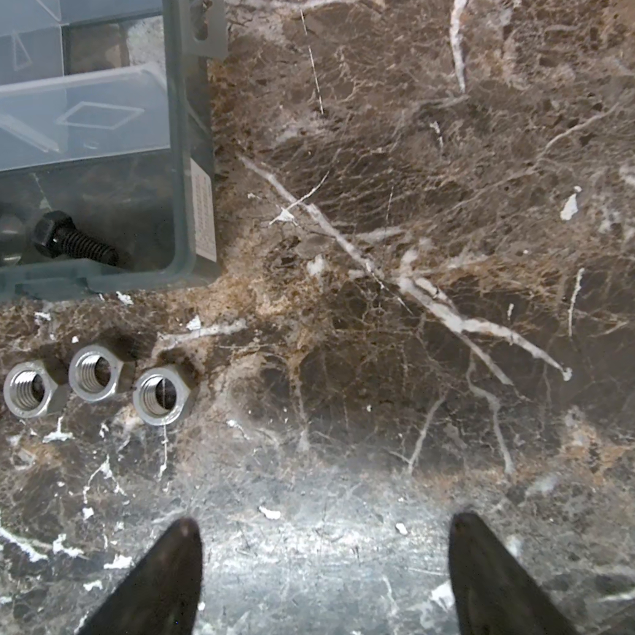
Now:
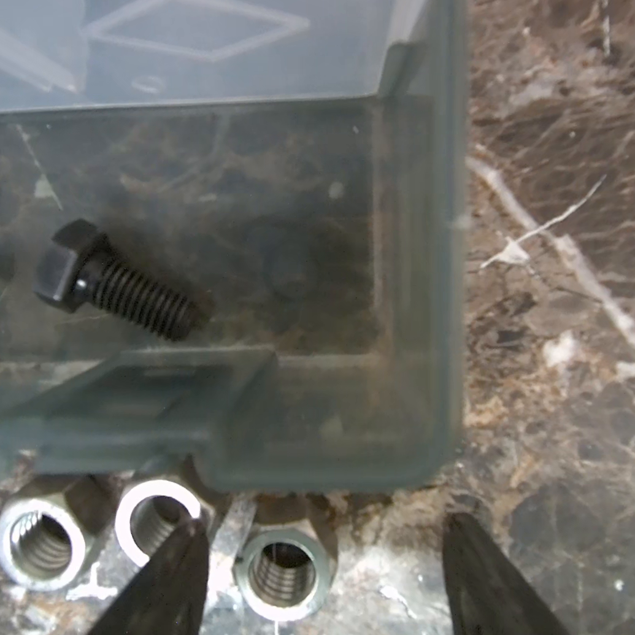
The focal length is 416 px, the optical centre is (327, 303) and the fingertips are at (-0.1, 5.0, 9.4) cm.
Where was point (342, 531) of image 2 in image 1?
[202, 385]
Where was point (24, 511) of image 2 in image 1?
[22, 370]
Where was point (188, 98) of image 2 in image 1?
[115, 152]
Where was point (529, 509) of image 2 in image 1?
[309, 362]
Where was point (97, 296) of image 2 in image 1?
[63, 245]
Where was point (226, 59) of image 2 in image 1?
[118, 129]
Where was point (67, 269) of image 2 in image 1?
[49, 229]
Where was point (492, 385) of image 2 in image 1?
[281, 289]
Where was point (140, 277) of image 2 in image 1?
[85, 236]
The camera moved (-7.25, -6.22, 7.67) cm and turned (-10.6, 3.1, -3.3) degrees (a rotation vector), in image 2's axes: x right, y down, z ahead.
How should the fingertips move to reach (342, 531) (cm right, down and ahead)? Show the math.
Same point in image 1: (202, 385)
Lens distortion: small
Without the rotation = (202, 385) rotated by (10.6, -3.1, 3.3) degrees = (177, 300)
Disparity in y = 300 − 531 = -231 px
Pixels from centre = 300 − 303 = -3 px
Depth = (focal length × move down − pixels from centre × move ahead) / disparity = (416 × (-6.22) − (-3) × 7.67) / (-231) = (-2587.52 − (-23.01)) / (-231) = -2564.51 / (-231) = 11.1 cm
Right of the camera ≈ 0.4 cm
Down from the camera ≈ 5.7 cm
From the fingertips = (right, down, depth) − fingertips = (0.4, 5.7, 11.1) − (-0.1, 5.0, 9.4) = (0.5, 0.7, 1.7) cm
Between the fingers? maybe
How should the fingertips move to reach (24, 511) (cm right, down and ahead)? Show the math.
Same point in image 1: (22, 370)
Lens distortion: small
Without the rotation = (22, 370) rotated by (10.6, -3.1, 3.3) degrees = (-12, 275)
Disparity in y = 275 − 511 = -236 px
Pixels from centre = 275 − 303 = -28 px
Depth = (focal length × move down − pixels from centre × move ahead) / disparity = (416 × (-6.22) − (-28) × 7.67) / (-236) = (-2587.52 − (-214.76)) / (-236) = -2372.76 / (-236) = 10.1 cm
Right of the camera ≈ -7.4 cm
Down from the camera ≈ 4.8 cm
From the fingertips = (right, down, depth) − fingertips = (-7.4, 4.8, 10.1) − (-0.1, 5.0, 9.4) = (-7.3, -0.2, 0.7) cm
Between the fingers? no
